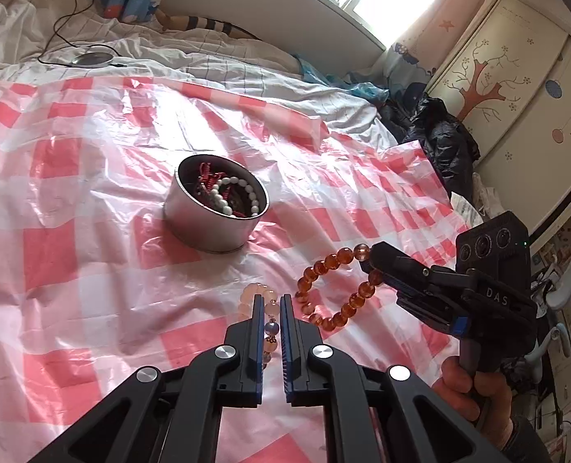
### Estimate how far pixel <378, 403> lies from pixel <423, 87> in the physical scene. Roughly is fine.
155 cm

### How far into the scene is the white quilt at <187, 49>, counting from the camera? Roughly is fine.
57 cm

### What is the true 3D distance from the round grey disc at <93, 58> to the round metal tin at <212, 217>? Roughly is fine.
53 cm

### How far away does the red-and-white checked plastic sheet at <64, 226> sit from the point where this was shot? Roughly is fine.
15 cm

